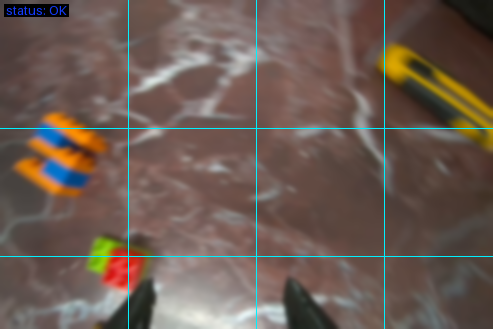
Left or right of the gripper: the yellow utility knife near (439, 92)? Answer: Pretty sure it's right.
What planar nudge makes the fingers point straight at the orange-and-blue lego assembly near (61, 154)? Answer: 18.0 cm to the left and 0.5 cm up should do it.
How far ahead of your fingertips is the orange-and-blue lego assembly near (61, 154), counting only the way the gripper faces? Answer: 15.0 cm ahead.
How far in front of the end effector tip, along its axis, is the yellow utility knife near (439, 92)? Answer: About 15.7 cm.
